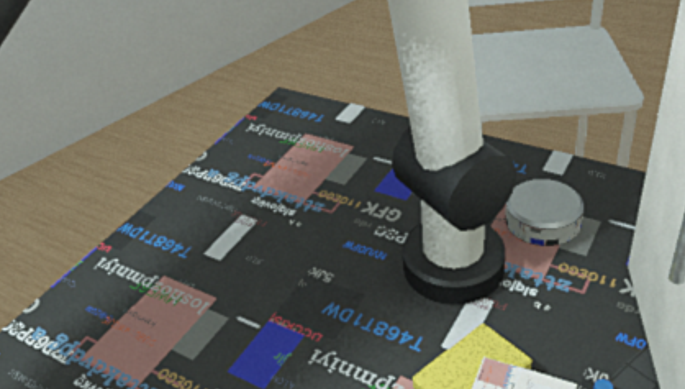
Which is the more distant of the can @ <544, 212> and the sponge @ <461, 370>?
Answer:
That would be the can.
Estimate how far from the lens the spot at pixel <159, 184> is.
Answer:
It's 2460 mm away.
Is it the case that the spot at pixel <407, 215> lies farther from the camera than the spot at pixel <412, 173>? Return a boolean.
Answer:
True
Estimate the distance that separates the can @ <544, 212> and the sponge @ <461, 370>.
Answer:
Best guess: 229 mm.
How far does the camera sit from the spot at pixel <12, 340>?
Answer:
I'd estimate 790 mm.
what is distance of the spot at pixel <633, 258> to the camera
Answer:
The camera is 756 mm from the spot at pixel <633, 258>.
